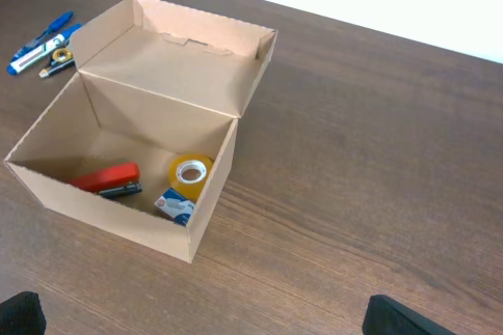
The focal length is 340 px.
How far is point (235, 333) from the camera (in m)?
0.340
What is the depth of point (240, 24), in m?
0.414
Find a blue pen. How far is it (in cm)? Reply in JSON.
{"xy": [54, 27], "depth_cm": 55.4}
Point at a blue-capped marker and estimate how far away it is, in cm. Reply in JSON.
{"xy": [33, 56], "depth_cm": 51.6}
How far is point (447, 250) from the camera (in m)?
0.385
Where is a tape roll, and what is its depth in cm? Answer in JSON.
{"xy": [190, 167], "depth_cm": 41.9}
